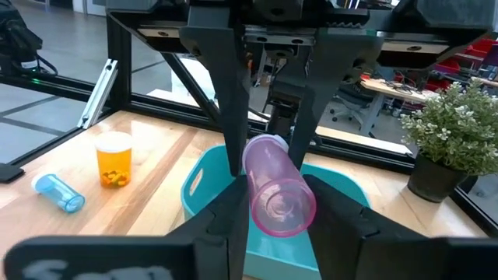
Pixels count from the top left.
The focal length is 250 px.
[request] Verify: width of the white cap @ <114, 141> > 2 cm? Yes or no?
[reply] yes
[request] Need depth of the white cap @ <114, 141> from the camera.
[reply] 32.5 cm
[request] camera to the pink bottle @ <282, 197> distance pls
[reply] 8.3 cm
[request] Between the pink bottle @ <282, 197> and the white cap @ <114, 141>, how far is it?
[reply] 30.6 cm
